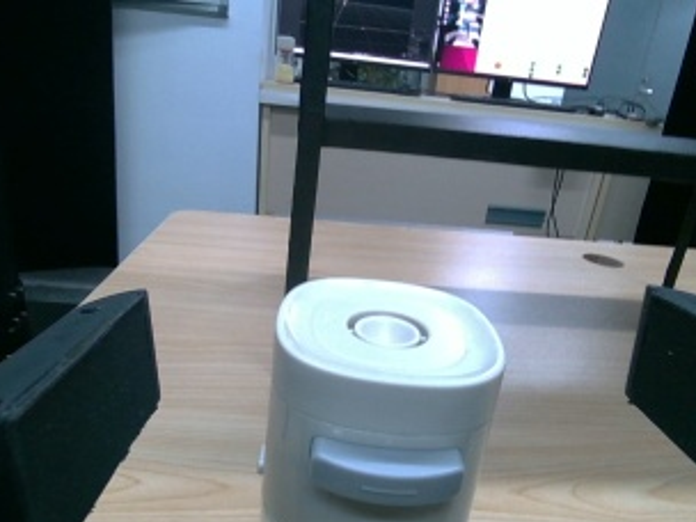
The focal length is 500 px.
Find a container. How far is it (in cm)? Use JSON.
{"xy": [381, 401], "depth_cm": 10.7}
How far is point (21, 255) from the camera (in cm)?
150.7
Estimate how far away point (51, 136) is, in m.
1.389
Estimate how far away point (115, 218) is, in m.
1.521
